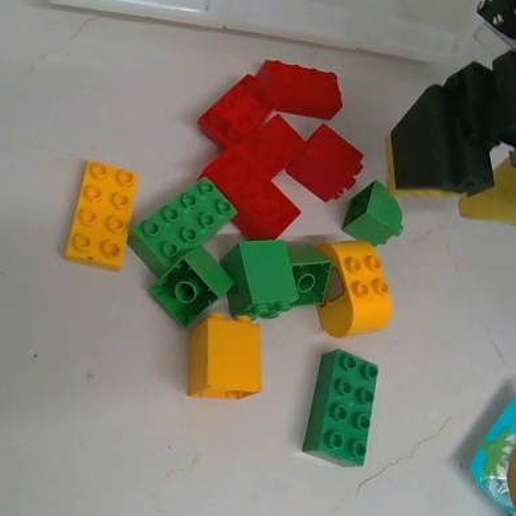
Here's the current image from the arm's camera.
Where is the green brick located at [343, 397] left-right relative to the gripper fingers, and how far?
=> Right 6.0 centimetres
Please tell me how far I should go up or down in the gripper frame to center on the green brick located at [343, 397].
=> Down 13.6 centimetres
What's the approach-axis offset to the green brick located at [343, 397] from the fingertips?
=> 18.0 centimetres
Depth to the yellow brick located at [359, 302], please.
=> 31.9 centimetres
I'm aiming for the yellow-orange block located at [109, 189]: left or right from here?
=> Left
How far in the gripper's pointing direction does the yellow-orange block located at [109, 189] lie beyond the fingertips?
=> 22.8 centimetres
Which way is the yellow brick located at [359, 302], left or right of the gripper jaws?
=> Right
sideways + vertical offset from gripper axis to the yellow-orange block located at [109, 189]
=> Left 8.1 centimetres / down 2.1 centimetres
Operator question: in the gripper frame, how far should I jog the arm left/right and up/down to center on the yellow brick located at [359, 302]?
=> Right 7.0 centimetres / down 8.7 centimetres
